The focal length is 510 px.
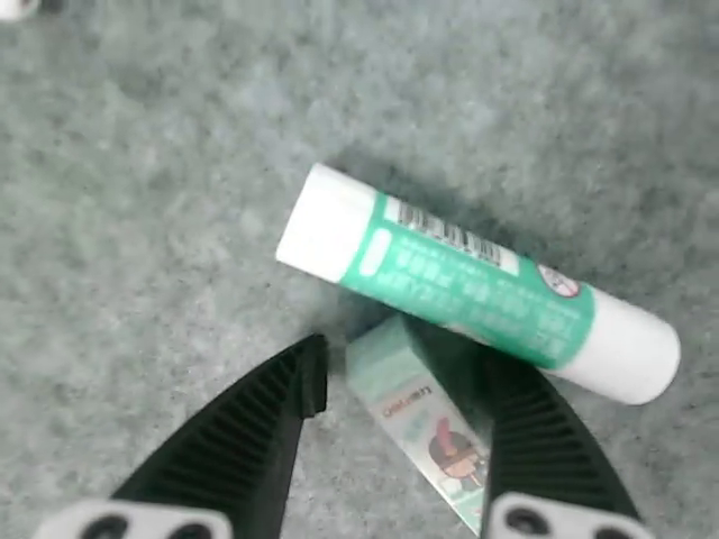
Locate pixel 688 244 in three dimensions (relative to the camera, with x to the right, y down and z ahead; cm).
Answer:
(7.5, -0.6, 12.0)

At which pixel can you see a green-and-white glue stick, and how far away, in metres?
(478, 282), 0.100 metres

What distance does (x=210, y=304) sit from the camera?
0.123 metres

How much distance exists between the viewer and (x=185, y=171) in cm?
11.2

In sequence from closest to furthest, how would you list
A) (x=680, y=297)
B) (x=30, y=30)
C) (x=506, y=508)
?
(x=506, y=508)
(x=30, y=30)
(x=680, y=297)

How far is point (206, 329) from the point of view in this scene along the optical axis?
0.125 m

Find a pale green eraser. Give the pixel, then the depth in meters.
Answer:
(418, 425), 0.115 meters

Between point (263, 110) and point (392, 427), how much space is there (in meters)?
0.076

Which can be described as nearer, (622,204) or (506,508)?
(506,508)

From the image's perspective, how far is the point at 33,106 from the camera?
0.349ft

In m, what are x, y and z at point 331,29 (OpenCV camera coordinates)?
(-0.008, -0.049, 0.103)

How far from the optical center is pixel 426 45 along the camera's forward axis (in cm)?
10.4

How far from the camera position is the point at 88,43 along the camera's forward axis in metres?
0.103

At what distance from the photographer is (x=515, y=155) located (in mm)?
112

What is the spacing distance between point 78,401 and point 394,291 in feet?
0.301

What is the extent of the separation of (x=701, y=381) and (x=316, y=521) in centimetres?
11.0

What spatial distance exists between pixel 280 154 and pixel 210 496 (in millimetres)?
69

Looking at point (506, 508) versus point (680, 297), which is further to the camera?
point (680, 297)

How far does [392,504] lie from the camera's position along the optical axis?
0.140m
